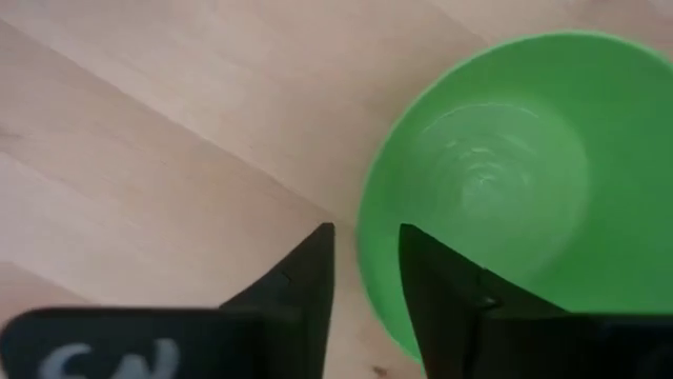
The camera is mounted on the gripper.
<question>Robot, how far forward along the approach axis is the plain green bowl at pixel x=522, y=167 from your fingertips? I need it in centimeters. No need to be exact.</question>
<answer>About 4 centimeters</answer>
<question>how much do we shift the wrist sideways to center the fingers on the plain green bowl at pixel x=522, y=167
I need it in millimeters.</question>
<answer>Right by 68 millimeters</answer>
